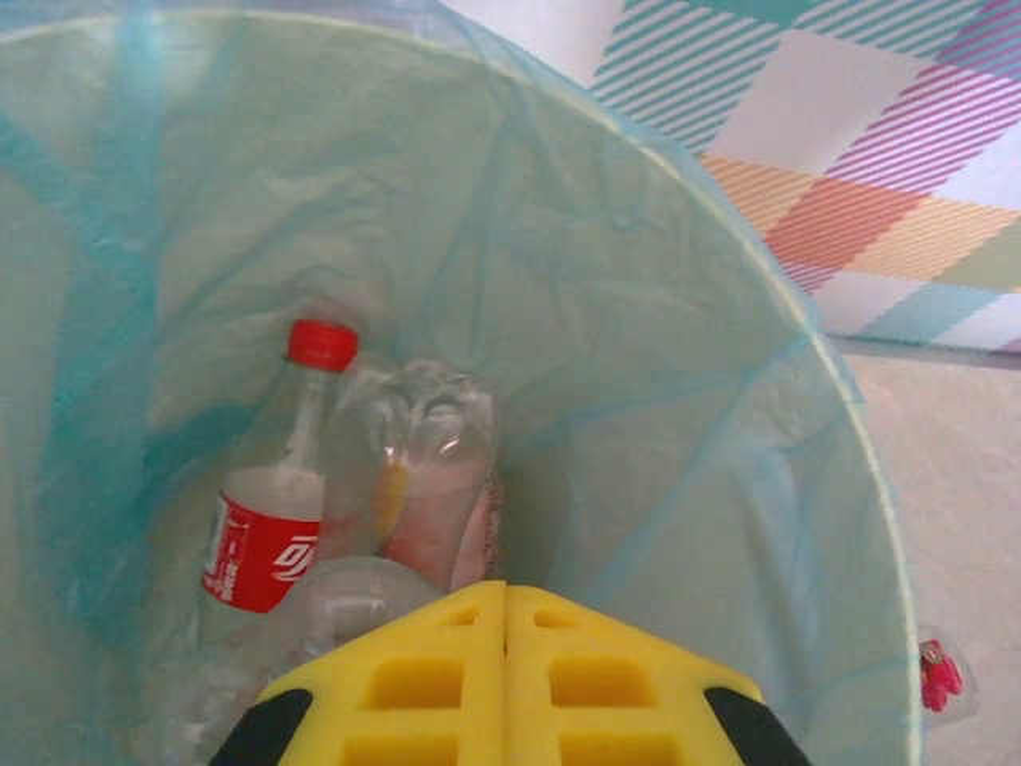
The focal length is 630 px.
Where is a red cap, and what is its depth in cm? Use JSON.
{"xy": [321, 343], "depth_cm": 27.5}
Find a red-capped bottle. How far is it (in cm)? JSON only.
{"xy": [272, 490], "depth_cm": 27.4}
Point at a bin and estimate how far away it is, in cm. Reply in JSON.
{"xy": [225, 171], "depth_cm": 20.2}
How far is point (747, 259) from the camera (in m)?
0.173
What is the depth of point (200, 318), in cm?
25.1
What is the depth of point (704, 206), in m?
0.178
